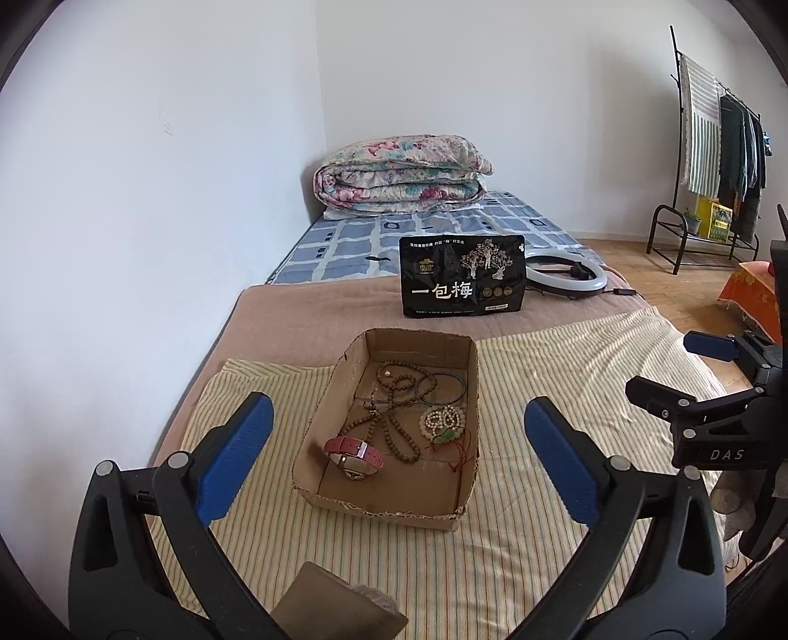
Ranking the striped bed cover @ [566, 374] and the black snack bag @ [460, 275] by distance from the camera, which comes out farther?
the black snack bag
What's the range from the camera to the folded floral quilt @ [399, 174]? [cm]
around 115.3 cm
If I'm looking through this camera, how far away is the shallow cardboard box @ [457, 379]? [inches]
around 16.7 in
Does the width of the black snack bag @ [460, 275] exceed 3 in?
yes
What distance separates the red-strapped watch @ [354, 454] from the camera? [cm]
around 27.2 cm
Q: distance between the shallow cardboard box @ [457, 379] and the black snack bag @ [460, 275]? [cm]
around 20.3 cm
